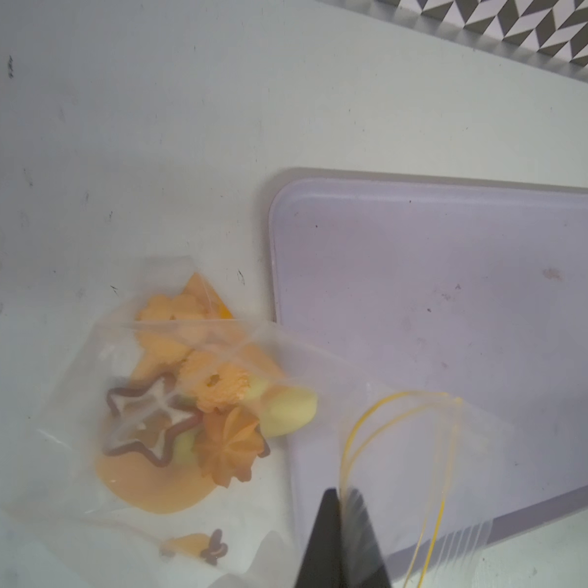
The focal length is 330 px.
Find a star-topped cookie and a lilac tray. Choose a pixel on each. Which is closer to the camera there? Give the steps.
Star-topped cookie: at (150, 417), depth ≈ 19.5 cm
Lilac tray: at (477, 290), depth ≈ 29.9 cm
Compare the depths: 19.5 < 29.9
Closer to the camera: star-topped cookie
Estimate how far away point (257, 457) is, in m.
0.22
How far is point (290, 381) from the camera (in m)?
0.23
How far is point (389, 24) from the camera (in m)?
0.31
